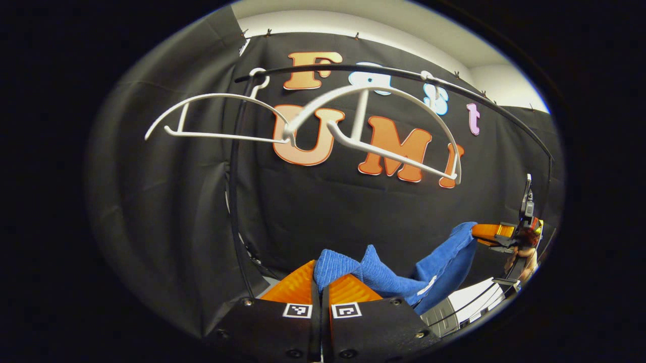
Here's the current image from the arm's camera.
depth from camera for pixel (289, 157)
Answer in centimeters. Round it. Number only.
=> 71
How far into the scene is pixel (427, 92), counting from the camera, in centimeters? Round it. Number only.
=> 60
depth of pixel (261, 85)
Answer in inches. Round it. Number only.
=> 11
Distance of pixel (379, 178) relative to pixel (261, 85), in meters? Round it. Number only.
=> 0.64
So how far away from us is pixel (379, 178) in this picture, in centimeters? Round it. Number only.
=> 72
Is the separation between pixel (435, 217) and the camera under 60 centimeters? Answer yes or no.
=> No
